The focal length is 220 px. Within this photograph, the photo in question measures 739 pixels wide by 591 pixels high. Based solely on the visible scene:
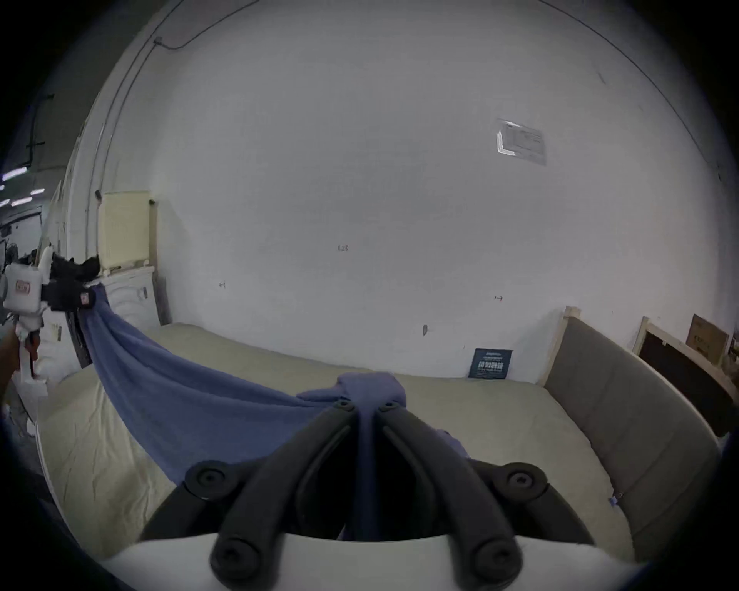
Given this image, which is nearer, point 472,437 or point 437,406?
point 472,437

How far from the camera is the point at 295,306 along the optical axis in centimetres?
89.7

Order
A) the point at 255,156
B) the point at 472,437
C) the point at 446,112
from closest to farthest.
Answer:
the point at 472,437 < the point at 446,112 < the point at 255,156

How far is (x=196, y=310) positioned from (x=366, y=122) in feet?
4.308

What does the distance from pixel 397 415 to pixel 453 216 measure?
2.539ft

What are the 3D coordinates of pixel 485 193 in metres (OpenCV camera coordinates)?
(0.424, -0.374, 0.673)

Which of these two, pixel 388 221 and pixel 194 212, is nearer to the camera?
pixel 388 221

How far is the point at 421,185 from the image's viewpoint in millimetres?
708

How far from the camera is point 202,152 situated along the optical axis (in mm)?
802

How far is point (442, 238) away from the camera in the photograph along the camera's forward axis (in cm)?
74.2

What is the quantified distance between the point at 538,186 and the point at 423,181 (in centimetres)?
47.4

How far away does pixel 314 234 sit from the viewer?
815mm

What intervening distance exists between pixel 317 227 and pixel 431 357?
2.265 feet

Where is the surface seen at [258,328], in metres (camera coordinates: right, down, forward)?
(-0.535, 0.158, 0.960)

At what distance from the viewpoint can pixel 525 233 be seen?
2.220 feet

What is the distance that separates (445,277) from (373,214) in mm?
349

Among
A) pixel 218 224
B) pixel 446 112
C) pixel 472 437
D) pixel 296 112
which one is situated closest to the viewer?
pixel 472 437

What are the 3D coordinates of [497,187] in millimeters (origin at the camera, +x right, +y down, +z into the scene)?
(474, -403, 657)

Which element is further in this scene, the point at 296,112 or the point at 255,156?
the point at 255,156

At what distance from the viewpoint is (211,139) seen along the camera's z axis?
0.775 metres

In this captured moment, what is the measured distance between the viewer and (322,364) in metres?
0.873

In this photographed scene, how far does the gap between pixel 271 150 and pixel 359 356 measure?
980mm

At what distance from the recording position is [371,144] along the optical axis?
2.282 feet
